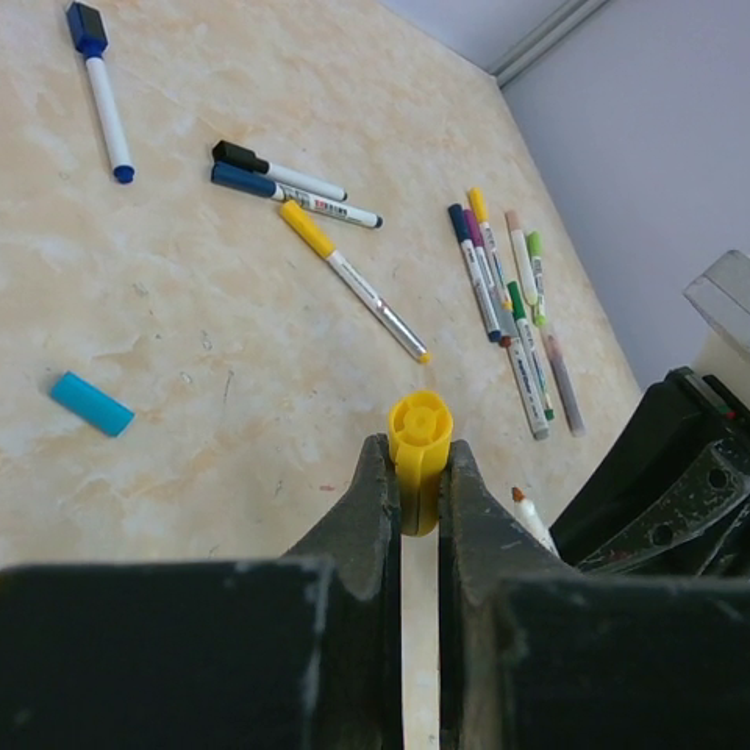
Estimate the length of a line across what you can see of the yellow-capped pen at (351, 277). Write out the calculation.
Actual span ≈ 13.9 cm
Endpoints: (285, 205), (427, 361)
Apparent span = √((427 - 285)² + (361 - 205)²) = 211 px
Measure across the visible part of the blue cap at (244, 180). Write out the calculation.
Actual span ≈ 3.9 cm
Endpoints: (213, 171), (275, 189)
Apparent span = √((275 - 213)² + (189 - 171)²) = 65 px
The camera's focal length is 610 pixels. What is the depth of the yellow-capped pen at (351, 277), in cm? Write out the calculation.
Depth = focal length × actual span / apparent span = 610 × 13.9 / 211 = 40.2 cm
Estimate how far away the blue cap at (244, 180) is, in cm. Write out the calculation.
Depth = focal length × actual span / apparent span = 610 × 3.9 / 65 = 36.6 cm
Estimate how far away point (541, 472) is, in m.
0.50
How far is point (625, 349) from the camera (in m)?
0.83
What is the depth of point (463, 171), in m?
0.63
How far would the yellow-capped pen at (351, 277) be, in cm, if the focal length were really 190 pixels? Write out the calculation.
Depth = focal length × actual span / apparent span = 190 × 13.9 / 211 = 12.5 cm
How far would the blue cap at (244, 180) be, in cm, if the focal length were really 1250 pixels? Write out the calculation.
Depth = focal length × actual span / apparent span = 1250 × 3.9 / 65 = 75.0 cm
